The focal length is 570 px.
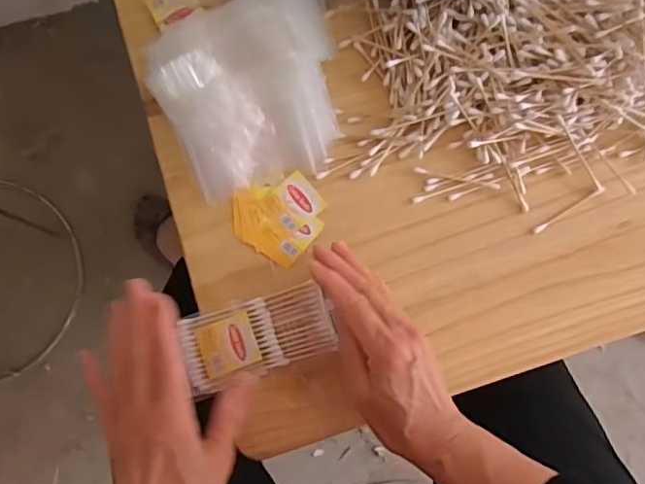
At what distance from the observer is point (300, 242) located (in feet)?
1.494

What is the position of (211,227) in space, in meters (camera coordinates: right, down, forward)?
(-0.091, -0.012, 0.454)

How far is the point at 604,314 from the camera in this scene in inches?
18.47

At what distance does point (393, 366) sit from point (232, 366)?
0.130 meters

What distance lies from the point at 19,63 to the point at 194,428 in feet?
2.840

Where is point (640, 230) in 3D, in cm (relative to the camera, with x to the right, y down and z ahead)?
(25.4, -1.0, 47.2)

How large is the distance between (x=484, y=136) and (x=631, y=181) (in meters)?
0.126

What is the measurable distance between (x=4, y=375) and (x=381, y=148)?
0.730m

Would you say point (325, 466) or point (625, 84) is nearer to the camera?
point (625, 84)

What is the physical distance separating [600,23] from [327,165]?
0.244 meters

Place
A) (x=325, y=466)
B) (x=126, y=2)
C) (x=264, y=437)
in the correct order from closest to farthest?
1. (x=264, y=437)
2. (x=126, y=2)
3. (x=325, y=466)

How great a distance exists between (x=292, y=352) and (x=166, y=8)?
0.302m

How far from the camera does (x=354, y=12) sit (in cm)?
48.8

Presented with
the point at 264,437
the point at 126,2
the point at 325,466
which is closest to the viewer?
the point at 264,437

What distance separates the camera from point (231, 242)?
45.4 centimetres

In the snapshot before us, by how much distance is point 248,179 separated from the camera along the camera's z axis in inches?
17.95

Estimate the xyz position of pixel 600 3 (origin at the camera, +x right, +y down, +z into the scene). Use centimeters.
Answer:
(21.9, -19.0, 45.9)

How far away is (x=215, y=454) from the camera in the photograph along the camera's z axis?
36.7cm

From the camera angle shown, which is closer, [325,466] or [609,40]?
[609,40]

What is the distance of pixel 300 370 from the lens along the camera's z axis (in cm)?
43.7

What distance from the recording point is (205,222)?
1.488 feet

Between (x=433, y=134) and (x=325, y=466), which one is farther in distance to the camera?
(x=325, y=466)

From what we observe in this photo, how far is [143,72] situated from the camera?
464 mm
